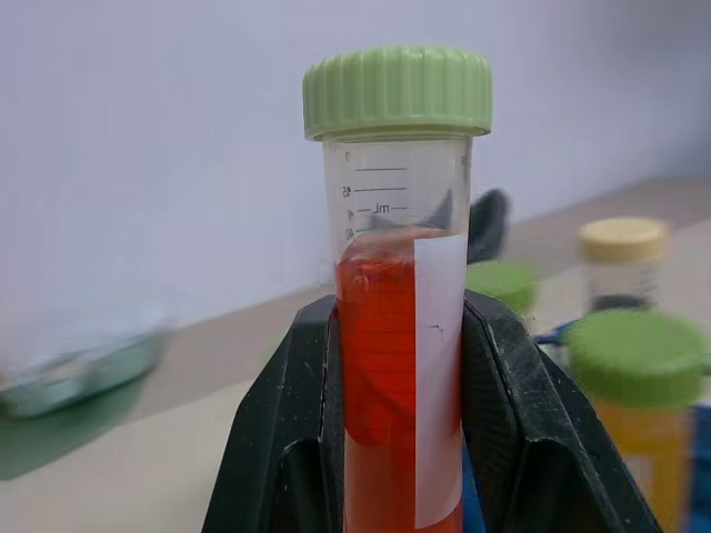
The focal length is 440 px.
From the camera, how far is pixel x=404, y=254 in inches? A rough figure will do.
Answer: Roughly 3 inches.
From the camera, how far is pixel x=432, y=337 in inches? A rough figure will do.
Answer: Roughly 3 inches.
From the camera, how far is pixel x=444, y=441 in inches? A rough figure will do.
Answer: Roughly 3 inches.
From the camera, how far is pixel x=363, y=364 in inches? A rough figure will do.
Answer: Roughly 3 inches.
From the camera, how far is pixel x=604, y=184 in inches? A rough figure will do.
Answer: Roughly 32 inches.
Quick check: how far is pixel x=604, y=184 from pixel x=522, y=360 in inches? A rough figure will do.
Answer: Roughly 35 inches.
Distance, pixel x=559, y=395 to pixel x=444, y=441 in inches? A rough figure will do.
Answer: Roughly 1 inch.
